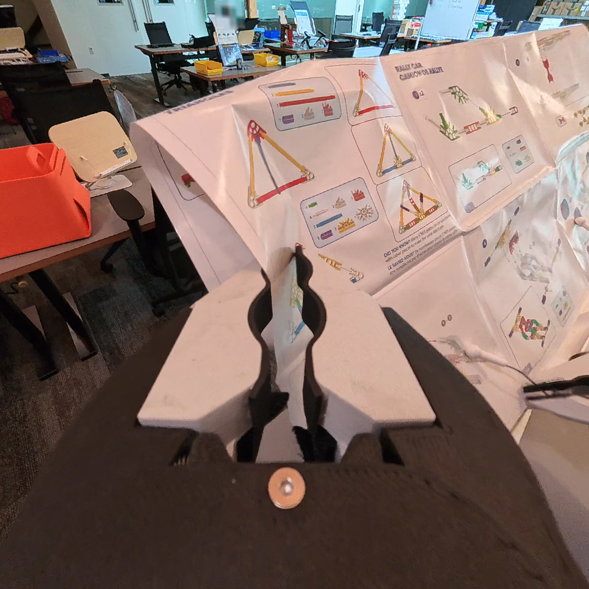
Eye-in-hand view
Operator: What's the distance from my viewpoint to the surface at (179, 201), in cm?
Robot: 13.6cm
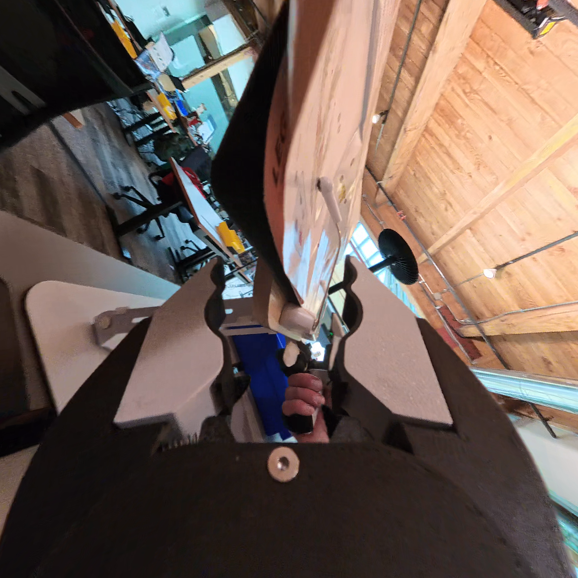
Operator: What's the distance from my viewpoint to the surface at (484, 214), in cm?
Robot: 289.4cm
